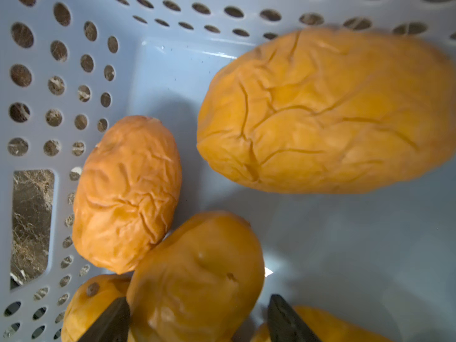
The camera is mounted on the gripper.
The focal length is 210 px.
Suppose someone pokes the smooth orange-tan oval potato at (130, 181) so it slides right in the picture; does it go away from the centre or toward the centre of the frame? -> toward the centre
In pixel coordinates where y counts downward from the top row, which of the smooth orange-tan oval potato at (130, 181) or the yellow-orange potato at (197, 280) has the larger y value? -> the yellow-orange potato
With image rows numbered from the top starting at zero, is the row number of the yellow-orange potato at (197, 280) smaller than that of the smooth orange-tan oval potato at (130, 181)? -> no
